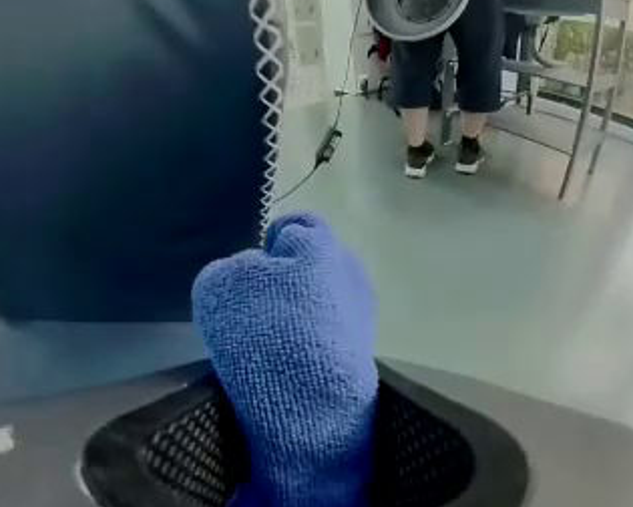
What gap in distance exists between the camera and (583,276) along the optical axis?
756 millimetres

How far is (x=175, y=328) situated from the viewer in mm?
260

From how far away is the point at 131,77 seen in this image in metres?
0.134

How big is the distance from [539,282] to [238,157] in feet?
3.058

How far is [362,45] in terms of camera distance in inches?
82.53

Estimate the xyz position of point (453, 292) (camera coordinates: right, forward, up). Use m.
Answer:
(0.373, 0.795, -0.112)

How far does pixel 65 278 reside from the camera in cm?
23.0

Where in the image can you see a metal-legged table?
(571, 1)

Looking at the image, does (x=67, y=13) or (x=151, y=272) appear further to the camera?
(x=151, y=272)

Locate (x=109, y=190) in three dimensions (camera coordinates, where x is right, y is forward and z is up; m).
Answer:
(-0.140, 0.178, 0.040)

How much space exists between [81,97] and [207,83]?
89mm

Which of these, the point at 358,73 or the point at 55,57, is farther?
the point at 358,73

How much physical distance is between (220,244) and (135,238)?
0.064m

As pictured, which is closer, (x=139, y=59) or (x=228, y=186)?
(x=139, y=59)

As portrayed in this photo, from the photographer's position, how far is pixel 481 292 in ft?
2.560

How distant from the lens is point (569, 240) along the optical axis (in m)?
0.864

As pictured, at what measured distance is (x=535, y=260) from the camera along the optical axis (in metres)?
0.829

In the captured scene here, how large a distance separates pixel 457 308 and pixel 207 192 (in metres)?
0.744
